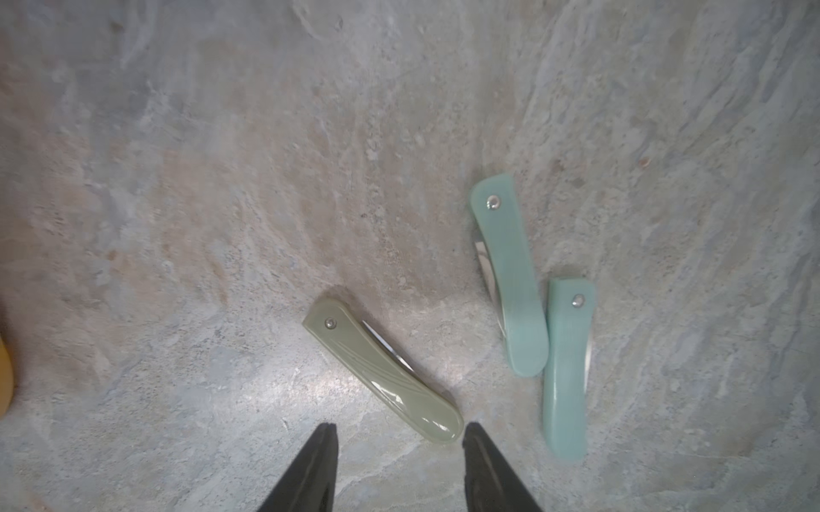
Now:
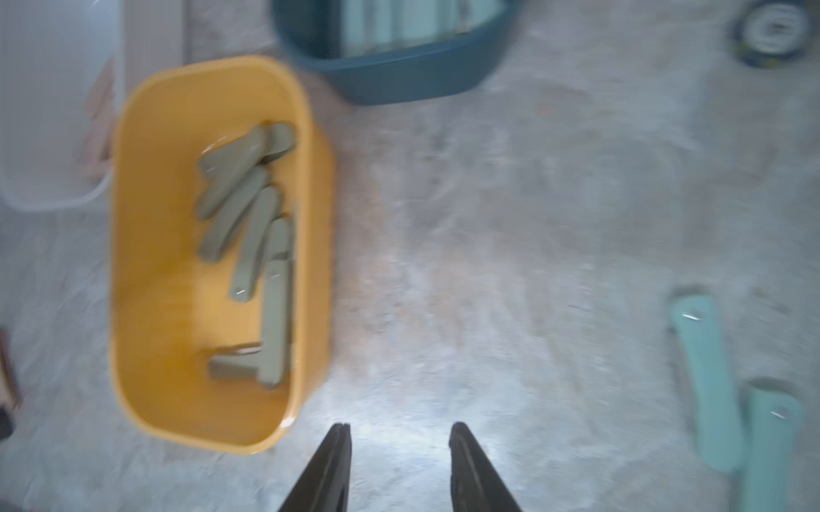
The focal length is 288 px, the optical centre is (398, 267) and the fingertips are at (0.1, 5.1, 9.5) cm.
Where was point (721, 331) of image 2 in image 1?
[523, 220]
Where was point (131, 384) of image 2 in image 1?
out of view
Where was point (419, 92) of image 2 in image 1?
out of view
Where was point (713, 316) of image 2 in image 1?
[514, 201]
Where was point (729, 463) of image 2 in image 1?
[537, 366]
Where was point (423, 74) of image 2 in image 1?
out of view
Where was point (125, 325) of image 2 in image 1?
out of view
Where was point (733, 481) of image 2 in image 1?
[541, 380]
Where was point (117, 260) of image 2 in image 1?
out of view
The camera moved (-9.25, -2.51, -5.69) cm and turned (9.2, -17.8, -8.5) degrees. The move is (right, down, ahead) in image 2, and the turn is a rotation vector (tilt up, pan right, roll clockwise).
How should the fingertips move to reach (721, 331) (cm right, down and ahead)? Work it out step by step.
Match in image 1: (523, 220)
Lens distortion: small
Without the rotation = (523, 220) rotated by (-9.2, 17.8, 8.5) degrees = (652, 292)
Disparity in x = 652 − 721 = -69 px
Pixels from centre = 652 − 398 = 254 px
Depth = (focal length × move right − pixels from centre × move ahead) / disparity = (288 × (-9.25) − 254 × (-5.69)) / (-69) = (-2664 − (-1445.26)) / (-69) = -1218.74 / (-69) = 17.7 cm
Right of the camera ≈ 19.9 cm
Down from the camera ≈ 3.6 cm
Offset = (right, down, depth) − fingertips = (19.9, 3.6, 17.7) − (0.1, 5.1, 9.5) = (19.8, -1.5, 8.2) cm
Between the fingers? no
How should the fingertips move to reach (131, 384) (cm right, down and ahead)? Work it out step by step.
Match in image 1: out of view, so can't triangulate
Depth ≈ 23.9 cm
Right of the camera ≈ -22.3 cm
Down from the camera ≈ 9.0 cm
Offset = (right, down, depth) − fingertips = (-22.3, 9.0, 23.9) − (0.1, 5.1, 9.5) = (-22.4, 3.9, 14.4) cm
Between the fingers? no
